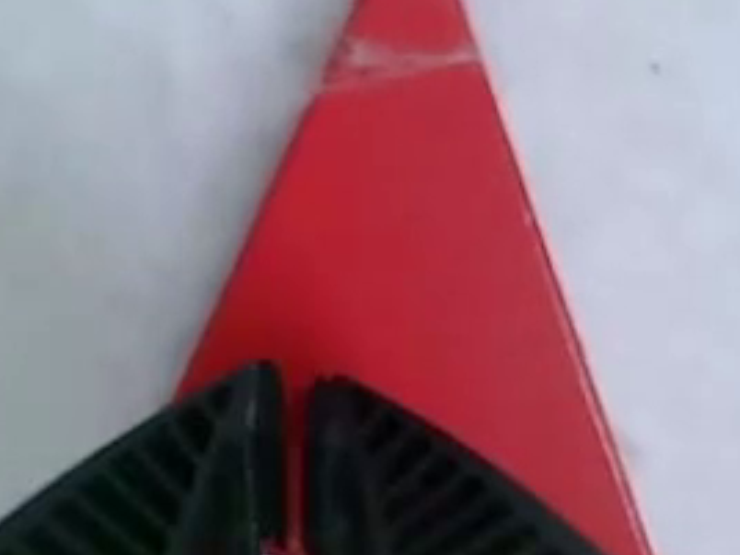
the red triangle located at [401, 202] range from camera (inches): 5.0
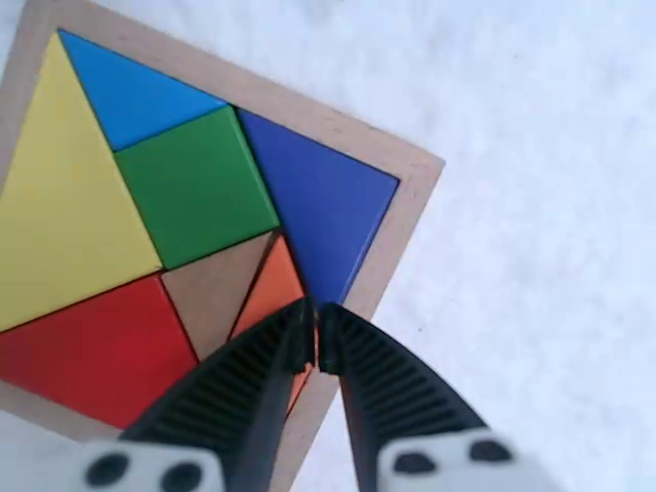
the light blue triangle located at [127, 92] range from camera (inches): 4.8
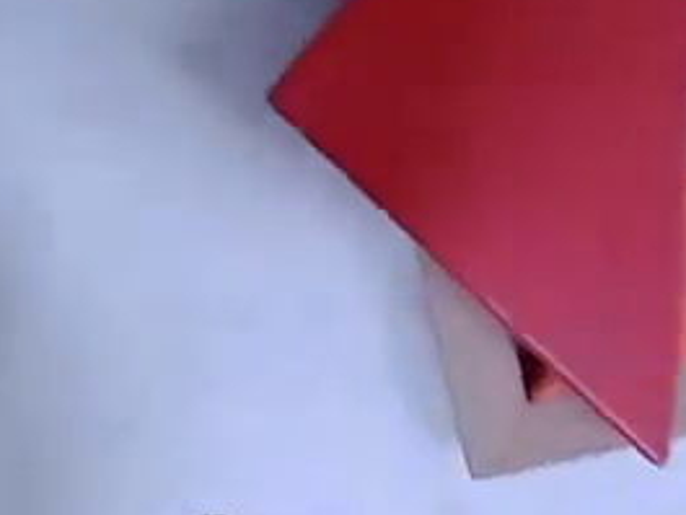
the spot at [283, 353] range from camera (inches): 6.2
